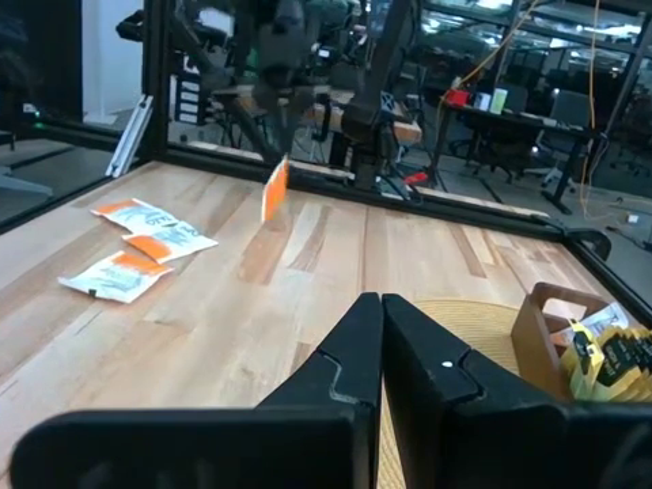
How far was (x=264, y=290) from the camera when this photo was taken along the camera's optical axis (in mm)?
436

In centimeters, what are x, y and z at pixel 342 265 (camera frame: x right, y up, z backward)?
(2.0, -2.4, -51.2)

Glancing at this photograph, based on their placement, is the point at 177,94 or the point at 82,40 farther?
the point at 82,40

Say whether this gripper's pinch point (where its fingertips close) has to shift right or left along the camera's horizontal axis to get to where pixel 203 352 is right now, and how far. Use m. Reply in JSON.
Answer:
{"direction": "left", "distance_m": 0.110}

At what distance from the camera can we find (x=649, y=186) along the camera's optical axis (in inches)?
137.07

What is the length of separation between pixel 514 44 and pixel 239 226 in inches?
137.21

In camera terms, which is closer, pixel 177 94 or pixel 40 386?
pixel 40 386

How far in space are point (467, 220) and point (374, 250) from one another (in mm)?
236

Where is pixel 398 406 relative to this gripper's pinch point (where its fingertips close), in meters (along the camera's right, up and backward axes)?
(-0.001, -0.014, 0.022)

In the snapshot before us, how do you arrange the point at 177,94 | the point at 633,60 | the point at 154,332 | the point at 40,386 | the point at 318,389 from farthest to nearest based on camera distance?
the point at 633,60, the point at 177,94, the point at 154,332, the point at 40,386, the point at 318,389

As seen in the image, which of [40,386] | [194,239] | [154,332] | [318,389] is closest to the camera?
[318,389]

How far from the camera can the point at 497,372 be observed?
0.216 feet

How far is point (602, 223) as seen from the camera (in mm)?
3387

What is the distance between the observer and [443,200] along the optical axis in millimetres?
748

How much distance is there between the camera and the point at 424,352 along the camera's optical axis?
0.073 m

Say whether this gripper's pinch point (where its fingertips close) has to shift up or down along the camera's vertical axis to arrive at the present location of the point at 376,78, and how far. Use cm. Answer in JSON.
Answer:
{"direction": "up", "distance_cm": 25.9}

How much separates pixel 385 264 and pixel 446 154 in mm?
3294

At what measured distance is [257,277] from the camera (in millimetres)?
455

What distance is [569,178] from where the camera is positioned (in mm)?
3529

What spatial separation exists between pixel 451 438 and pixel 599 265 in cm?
66.7

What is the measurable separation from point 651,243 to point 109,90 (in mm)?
3887

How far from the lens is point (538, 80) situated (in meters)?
3.323

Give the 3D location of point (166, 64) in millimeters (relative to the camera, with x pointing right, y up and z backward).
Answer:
(-234, 264, -655)

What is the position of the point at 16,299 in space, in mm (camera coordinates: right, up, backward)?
(-248, -44, -364)

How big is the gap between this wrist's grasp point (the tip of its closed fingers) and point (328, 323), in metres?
0.299

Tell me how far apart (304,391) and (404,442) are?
0.114ft

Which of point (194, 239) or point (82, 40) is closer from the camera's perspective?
point (194, 239)
